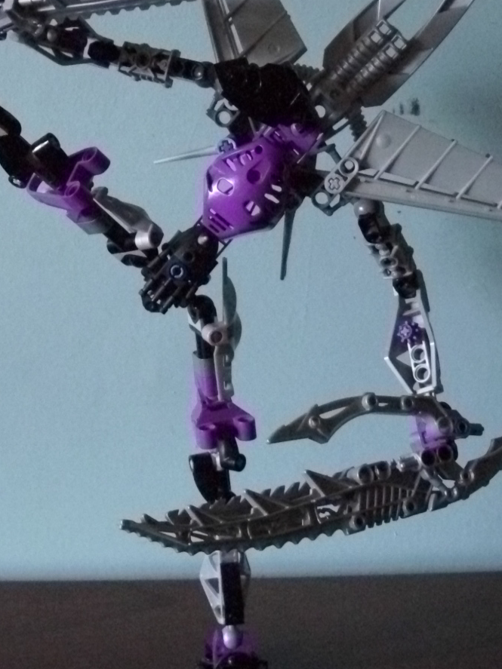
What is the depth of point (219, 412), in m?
0.396
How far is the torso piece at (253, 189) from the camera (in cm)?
39.8
